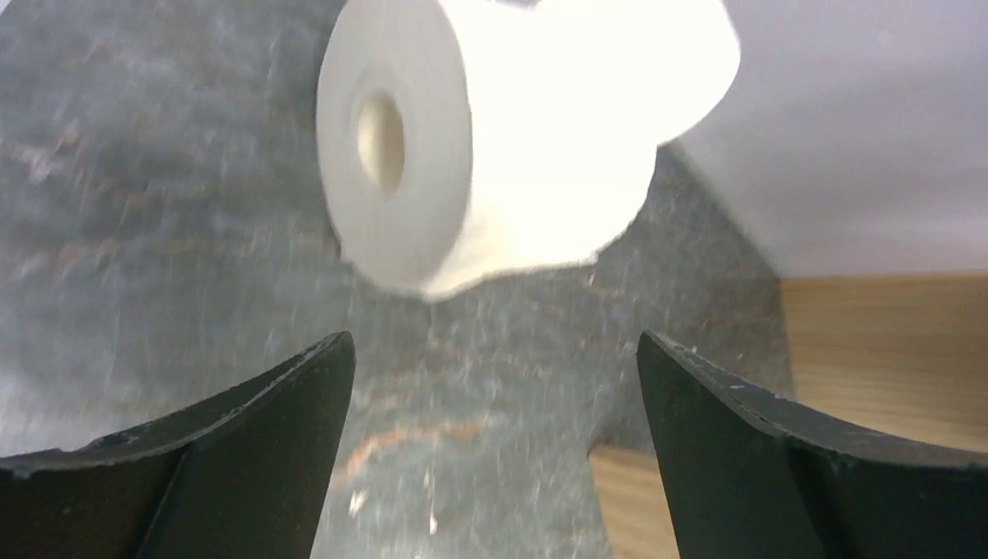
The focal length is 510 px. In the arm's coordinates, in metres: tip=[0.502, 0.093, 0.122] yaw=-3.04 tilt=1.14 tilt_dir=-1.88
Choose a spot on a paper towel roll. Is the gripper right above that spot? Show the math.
Paper towel roll: pixel (492, 128)
Spot straight below the gripper: (341, 341)
Offset right in the picture ≈ -0.001 m
Offset up in the picture ≈ 0.065 m
Picture right, in the arm's axes = (cos(yaw), sin(yaw)) = (cos(-3.04), sin(-3.04)) = (-0.995, -0.101)
Picture up, in the arm's axes = (-sin(yaw), cos(yaw)) = (0.101, -0.995)
Move = offset right · picture right + offset up · picture up = -0.001 · (-0.995, -0.101) + 0.065 · (0.101, -0.995) = (0.008, -0.065) m
Target = tip + move = (0.502, 0.093) + (0.008, -0.065) = (0.510, 0.028) m
Length of the move = √(0.008² + (-0.065)²) = 0.065 m
Lined up (within 0.02 m)? 0.065 ≥ 0.02, so no
